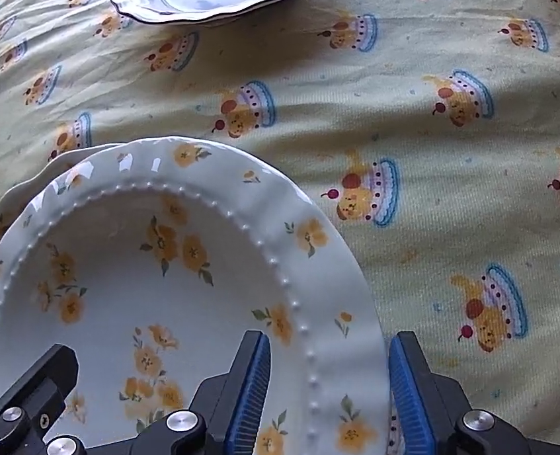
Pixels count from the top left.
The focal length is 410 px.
How far is the surface at (439, 55) beyond the surface at (76, 260) as seen from the camera? Answer: Around 37 millimetres
Range to the similar scalloped plate at (0, 225)? Answer: Around 186 millimetres
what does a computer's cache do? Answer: It keeps frequently used data close at hand so it can be accessed faster.
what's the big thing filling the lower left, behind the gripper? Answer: White dish with orange flowers
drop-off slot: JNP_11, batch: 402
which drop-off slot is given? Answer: The drop-off slot is JNP_11.
Which has the larger distance to the camera, the surface at (328, 15) or the surface at (65, 298)? Answer: The surface at (328, 15)
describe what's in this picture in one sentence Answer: A white dish with orange flowers sits on a pale patterned cloth, with part of another dish at the top edge and black gripper fingers along the bottom.
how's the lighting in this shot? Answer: It's fairly dim and uneven, with soft shadows across the scene.
How far away from the viewer does the surface at (417, 117) sit? Answer: Around 195 millimetres
